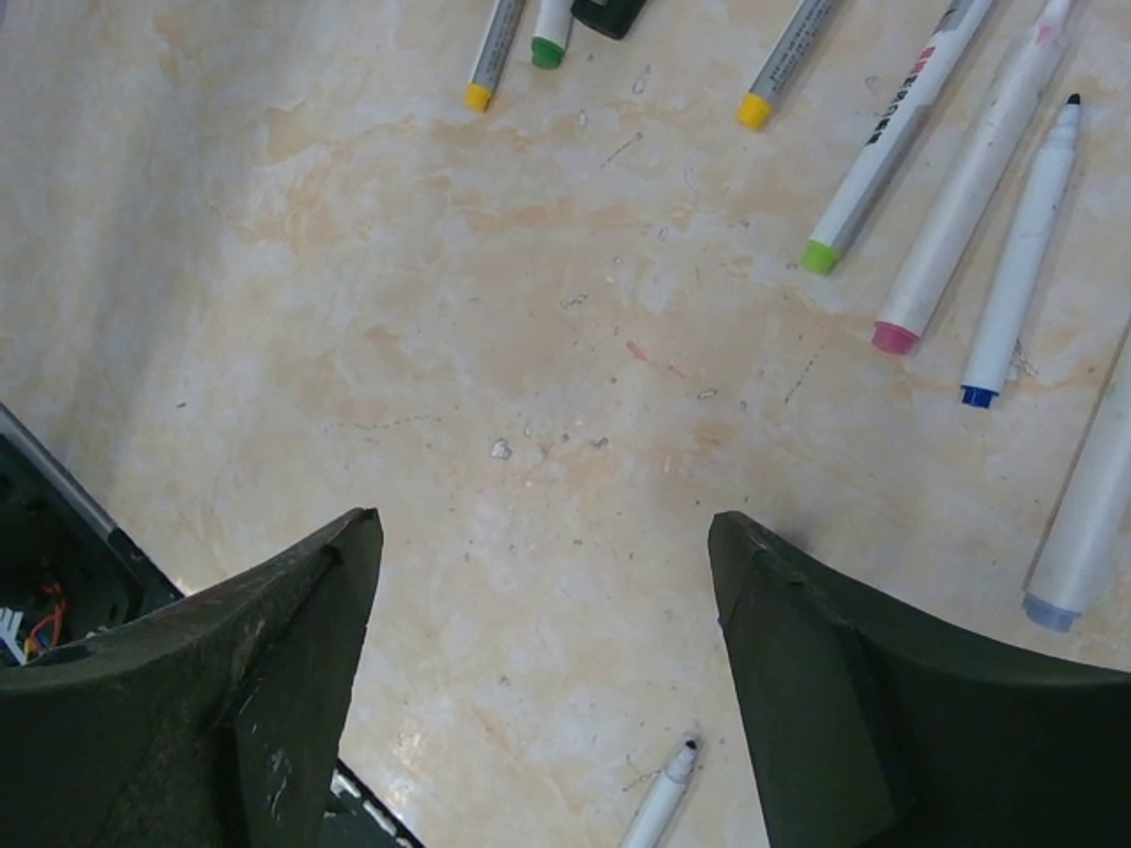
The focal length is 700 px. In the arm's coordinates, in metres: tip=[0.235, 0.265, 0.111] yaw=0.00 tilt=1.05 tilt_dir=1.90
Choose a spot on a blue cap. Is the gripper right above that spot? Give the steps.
Blue cap: at (1057, 619)
Going straight down, the gripper lands at: (691, 512)
Gap right in the image ≈ 0.102 m
Gap up in the image ≈ -0.026 m
Image right, in the arm's axes = (cos(yaw), sin(yaw)) = (cos(0.00), sin(0.00)) = (1.000, 0.000)
Image up, in the arm's axes = (-sin(yaw), cos(yaw)) = (0.000, 1.000)
Move = gap right * image right + gap up * image up = 0.102 * (1.000, 0.000) + (-0.026) * (0.000, 1.000) = (0.102, -0.026) m
Target = tip + move = (0.235, 0.265) + (0.102, -0.026) = (0.337, 0.239) m
Distance to move = sqrt(0.102^2 + (-0.026)^2) = 0.105 m
Lined up (within 0.02 m)? 0.105 >= 0.02, so no
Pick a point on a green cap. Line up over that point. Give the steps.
Green cap: at (819, 260)
Going straight down, the gripper lands at: (691, 512)
Gap right in the image ≈ 0.046 m
Gap up in the image ≈ 0.077 m
Image right, in the arm's axes = (cos(yaw), sin(yaw)) = (cos(0.00), sin(0.00)) = (1.000, 0.000)
Image up, in the arm's axes = (-sin(yaw), cos(yaw)) = (0.000, 1.000)
Move = gap right * image right + gap up * image up = 0.046 * (1.000, 0.000) + 0.077 * (0.000, 1.000) = (0.046, 0.077) m
Target = tip + move = (0.235, 0.265) + (0.046, 0.077) = (0.281, 0.342) m
Distance to move = sqrt(0.046^2 + 0.077^2) = 0.090 m
Lined up before the move (within 0.02 m)? 0.090 >= 0.02, so no
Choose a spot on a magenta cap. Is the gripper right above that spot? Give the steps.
Magenta cap: at (893, 340)
Going straight down, the gripper lands at: (691, 512)
Gap right in the image ≈ 0.065 m
Gap up in the image ≈ 0.051 m
Image right, in the arm's axes = (cos(yaw), sin(yaw)) = (cos(0.00), sin(0.00)) = (1.000, 0.000)
Image up, in the arm's axes = (-sin(yaw), cos(yaw)) = (0.000, 1.000)
Move = gap right * image right + gap up * image up = 0.065 * (1.000, 0.000) + 0.051 * (0.000, 1.000) = (0.065, 0.051) m
Target = tip + move = (0.235, 0.265) + (0.065, 0.051) = (0.300, 0.316) m
Distance to move = sqrt(0.065^2 + 0.051^2) = 0.083 m
Lined up (within 0.02 m)? 0.083 >= 0.02, so no
